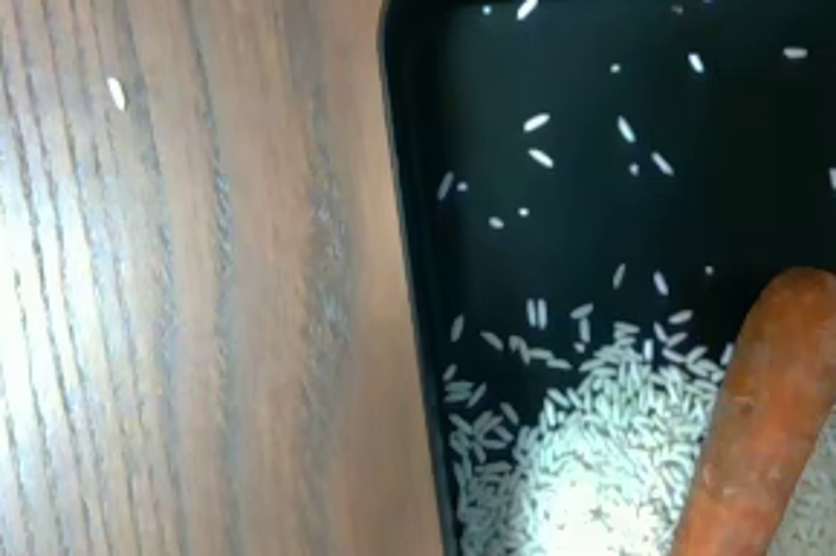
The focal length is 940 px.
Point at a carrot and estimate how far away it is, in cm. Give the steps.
Pixel: (739, 479)
Endpoints: (689, 500), (774, 529)
Apparent span = √((774 − 689)² + (529 − 500)²) = 90 px
Actual span ≈ 2.1 cm
Depth = focal length × actual span / apparent span = 940 × 2.1 / 90 = 21.9 cm
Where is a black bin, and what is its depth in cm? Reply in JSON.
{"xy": [429, 192], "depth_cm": 22.3}
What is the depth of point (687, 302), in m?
0.243
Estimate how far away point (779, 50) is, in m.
0.243
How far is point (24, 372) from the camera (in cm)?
21.0
